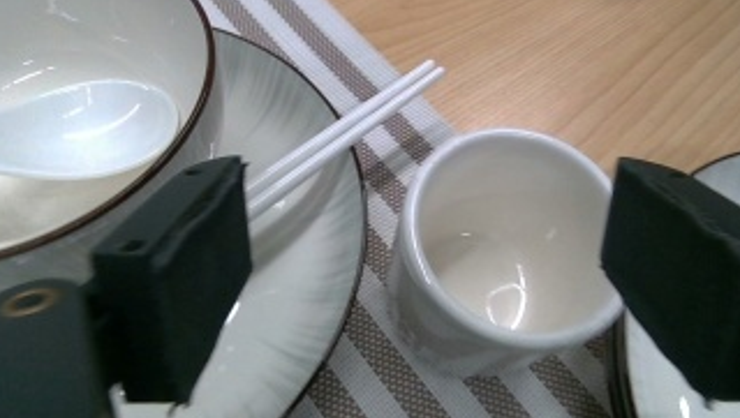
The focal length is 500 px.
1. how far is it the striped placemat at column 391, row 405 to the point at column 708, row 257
0.126 m
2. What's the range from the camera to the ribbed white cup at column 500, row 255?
0.200 m
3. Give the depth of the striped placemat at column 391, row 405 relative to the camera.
0.174 m
